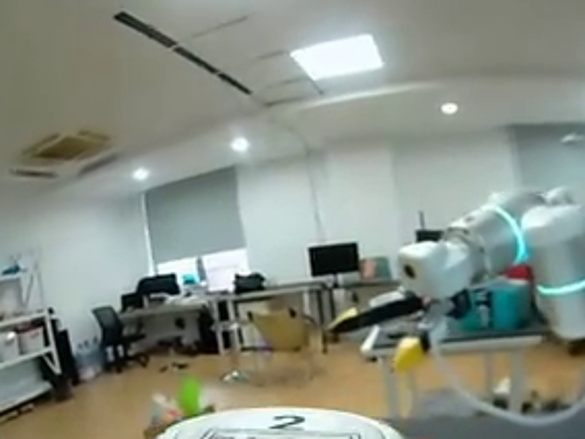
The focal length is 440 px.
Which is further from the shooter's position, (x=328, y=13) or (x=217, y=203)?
(x=217, y=203)

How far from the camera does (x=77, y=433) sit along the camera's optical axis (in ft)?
9.350

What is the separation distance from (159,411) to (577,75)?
4.537 m

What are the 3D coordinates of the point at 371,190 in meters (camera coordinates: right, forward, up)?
(0.945, 5.233, 0.370)

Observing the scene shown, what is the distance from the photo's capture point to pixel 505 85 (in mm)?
3695

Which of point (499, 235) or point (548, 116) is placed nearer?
point (499, 235)

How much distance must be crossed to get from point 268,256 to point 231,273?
541mm

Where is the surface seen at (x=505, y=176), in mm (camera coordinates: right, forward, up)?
(2499, 4786, 645)

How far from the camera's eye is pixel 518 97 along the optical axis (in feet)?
13.106

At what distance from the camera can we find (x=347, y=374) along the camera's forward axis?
3773mm

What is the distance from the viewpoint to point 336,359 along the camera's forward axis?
437.2cm

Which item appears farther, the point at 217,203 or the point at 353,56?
the point at 217,203

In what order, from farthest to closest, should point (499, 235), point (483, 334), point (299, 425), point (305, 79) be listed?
1. point (305, 79)
2. point (483, 334)
3. point (499, 235)
4. point (299, 425)

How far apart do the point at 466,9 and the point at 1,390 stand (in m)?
5.319

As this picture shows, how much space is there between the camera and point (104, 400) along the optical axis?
12.171 ft

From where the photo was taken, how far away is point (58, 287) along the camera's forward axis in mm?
4728

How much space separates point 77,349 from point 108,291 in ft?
3.028

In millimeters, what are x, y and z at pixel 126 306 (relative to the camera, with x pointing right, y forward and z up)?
(-2255, 5546, -1090)

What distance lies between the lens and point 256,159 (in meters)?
5.605

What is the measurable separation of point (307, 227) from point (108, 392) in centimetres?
303.0

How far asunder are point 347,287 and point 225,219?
6.081 ft

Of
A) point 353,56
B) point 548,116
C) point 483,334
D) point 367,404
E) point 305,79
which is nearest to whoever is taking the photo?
point 483,334

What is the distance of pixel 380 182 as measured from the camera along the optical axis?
205.01 inches
